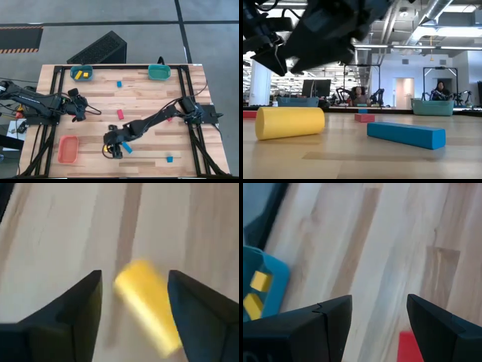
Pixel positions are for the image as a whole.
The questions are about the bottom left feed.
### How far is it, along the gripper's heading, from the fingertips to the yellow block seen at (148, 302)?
31 millimeters

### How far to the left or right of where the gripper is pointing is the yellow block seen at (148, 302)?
right by 12 millimeters

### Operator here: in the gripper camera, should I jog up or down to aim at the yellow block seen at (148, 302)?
down

